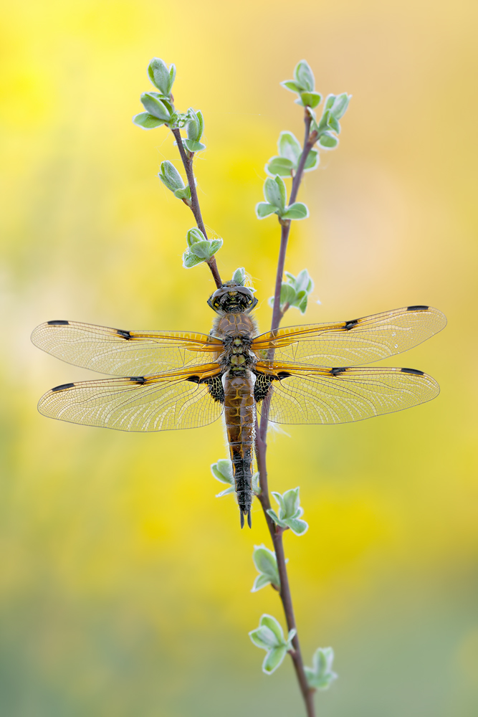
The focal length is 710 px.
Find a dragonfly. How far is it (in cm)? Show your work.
Location: (238, 373)
Edges: (40, 399), (430, 376)
Span in pixels = √((430 − 40)² + (399 − 376)²) = 391 px
Actual span ≈ 7.8 cm
Distance from the camera = focal length × actual span / span in pixels = 710 × 7.8 / 391 = 14.2 cm
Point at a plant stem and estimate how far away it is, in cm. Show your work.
Location: (196, 201)
Edges: (177, 129), (218, 287)
Span in pixels = √((218 − 177)² + (287 − 129)²) = 163 px
Actual span ≈ 2.7 cm
Distance from the camera = focal length × actual span / span in pixels = 710 × 2.7 / 163 = 11.8 cm
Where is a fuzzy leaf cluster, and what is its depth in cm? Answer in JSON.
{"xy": [271, 642], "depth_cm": 12.2}
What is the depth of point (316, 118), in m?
0.128
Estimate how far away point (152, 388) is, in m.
0.142
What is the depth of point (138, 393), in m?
0.141
